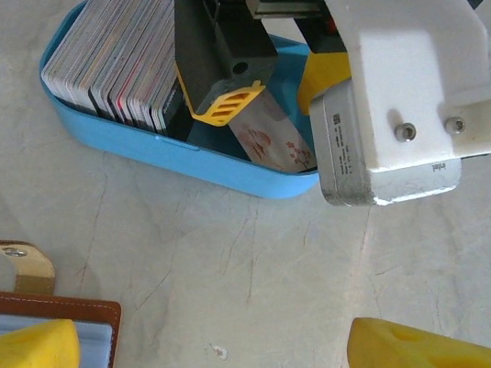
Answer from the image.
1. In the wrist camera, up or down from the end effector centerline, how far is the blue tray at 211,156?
The blue tray at 211,156 is 0.7 cm up.
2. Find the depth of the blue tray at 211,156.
Its depth is about 20.2 cm.
